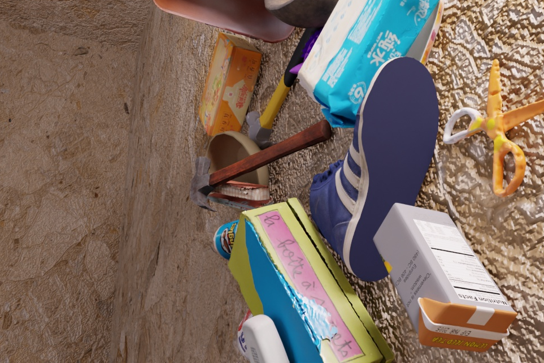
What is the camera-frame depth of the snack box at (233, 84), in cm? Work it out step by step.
Edge pixels: (237, 36), (213, 136)
Physical size across the line of sight ≈ 21.9 cm
Size in pixels = √((237 - 213)² + (136 - 36)²) = 103 px
Focal length ≈ 520 px
Depth = focal length · physical size / size in pixels = 520 · 21.9 / 103 = 110.6 cm
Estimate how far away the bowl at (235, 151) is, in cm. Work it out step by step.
Edge pixels: (238, 131), (239, 209)
Physical size across the line of sight ≈ 14.2 cm
Size in pixels = √((239 - 238)² + (209 - 131)²) = 78 px
Depth = focal length · physical size / size in pixels = 520 · 14.2 / 78 = 94.7 cm
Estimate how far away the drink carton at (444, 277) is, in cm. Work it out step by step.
Edge pixels: (390, 209), (487, 350)
Physical size across the line of sight ≈ 14.9 cm
Size in pixels = √((487 - 390)² + (350 - 209)²) = 171 px
Depth = focal length · physical size / size in pixels = 520 · 14.9 / 171 = 45.3 cm
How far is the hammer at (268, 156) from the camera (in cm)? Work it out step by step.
Edge pixels: (193, 202), (324, 120)
Physical size across the line of sight ≈ 24.8 cm
Size in pixels = √((324 - 193)² + (202 - 120)²) = 155 px
Depth = focal length · physical size / size in pixels = 520 · 24.8 / 155 = 83.2 cm
